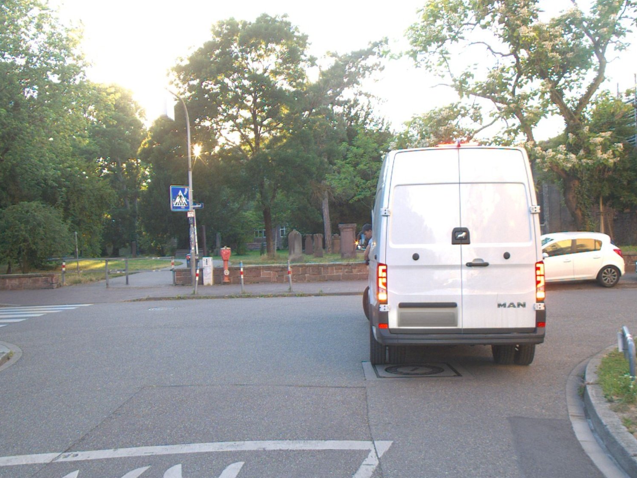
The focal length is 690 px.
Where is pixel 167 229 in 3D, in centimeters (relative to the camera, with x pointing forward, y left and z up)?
(6738, 1472, 91)

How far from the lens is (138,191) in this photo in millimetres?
79190

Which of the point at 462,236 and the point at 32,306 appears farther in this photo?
the point at 32,306

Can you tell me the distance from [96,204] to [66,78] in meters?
8.50

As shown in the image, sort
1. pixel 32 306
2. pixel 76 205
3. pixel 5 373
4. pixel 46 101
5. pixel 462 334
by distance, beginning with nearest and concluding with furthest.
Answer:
pixel 462 334, pixel 5 373, pixel 32 306, pixel 46 101, pixel 76 205

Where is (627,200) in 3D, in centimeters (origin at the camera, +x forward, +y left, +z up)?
(3230, -1447, 174)

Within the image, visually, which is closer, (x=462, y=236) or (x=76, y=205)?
(x=462, y=236)

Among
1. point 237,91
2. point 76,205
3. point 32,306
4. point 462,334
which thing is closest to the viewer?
point 462,334

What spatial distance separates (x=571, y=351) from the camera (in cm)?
975

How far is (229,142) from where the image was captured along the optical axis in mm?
41268

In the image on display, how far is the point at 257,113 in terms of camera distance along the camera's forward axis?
4917cm

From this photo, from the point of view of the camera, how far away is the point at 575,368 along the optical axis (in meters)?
8.53

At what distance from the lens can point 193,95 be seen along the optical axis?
39.1 metres

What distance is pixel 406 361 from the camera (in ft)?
28.9

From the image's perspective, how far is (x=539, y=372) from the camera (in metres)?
8.21

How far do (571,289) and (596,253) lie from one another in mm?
1244

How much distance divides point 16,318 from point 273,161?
76.1 feet

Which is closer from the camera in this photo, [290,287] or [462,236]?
[462,236]

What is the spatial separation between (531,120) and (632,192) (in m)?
14.0

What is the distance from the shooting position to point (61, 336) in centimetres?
1319

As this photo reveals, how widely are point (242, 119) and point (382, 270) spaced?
110ft

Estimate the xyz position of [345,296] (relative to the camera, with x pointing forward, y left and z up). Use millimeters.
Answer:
(19927, -776, -1570)

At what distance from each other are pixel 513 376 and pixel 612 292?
1053 centimetres
